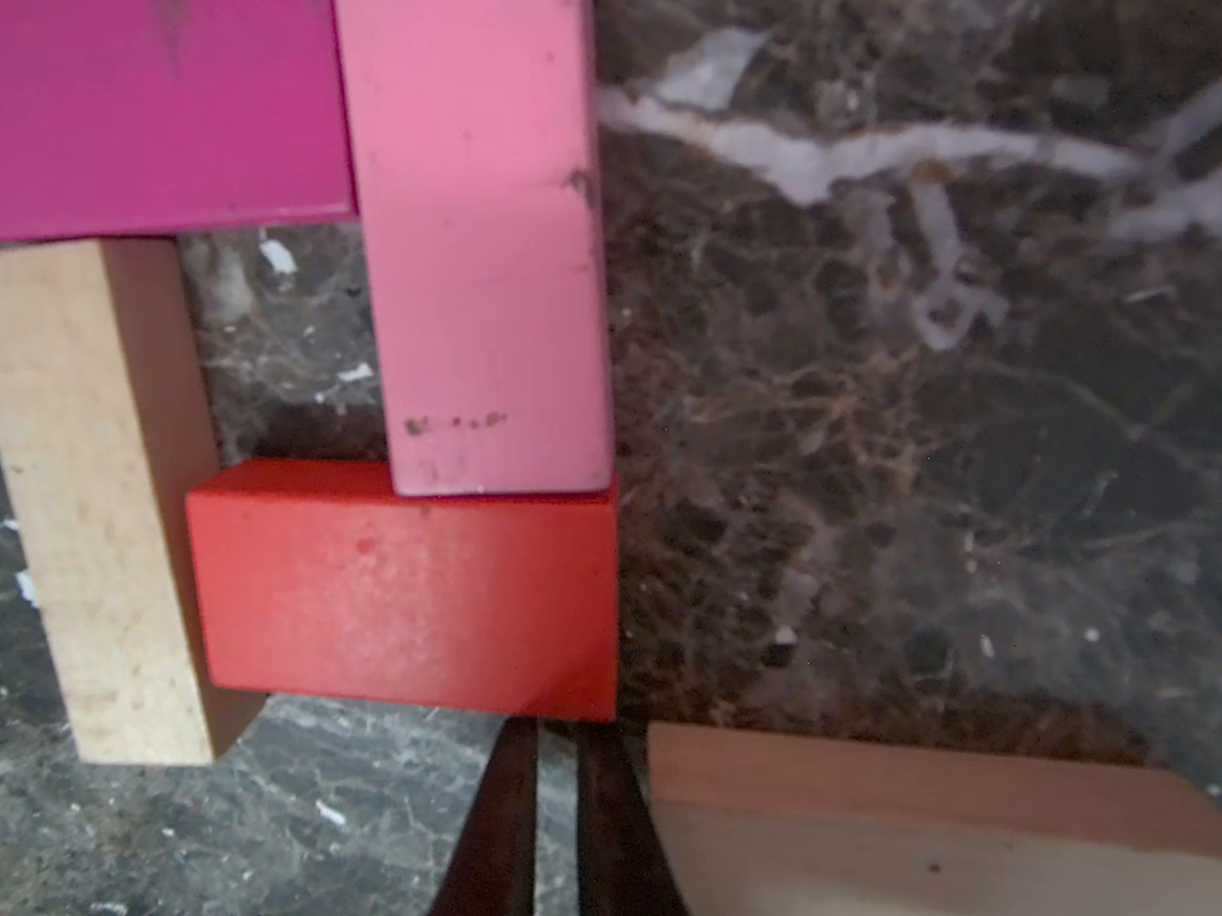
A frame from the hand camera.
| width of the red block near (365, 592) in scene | 2.9 cm. |
